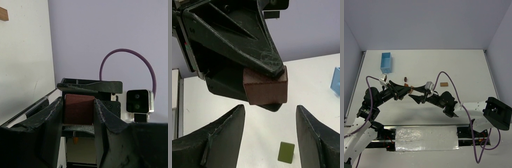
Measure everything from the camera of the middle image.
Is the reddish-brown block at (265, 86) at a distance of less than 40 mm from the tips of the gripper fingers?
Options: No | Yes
Yes

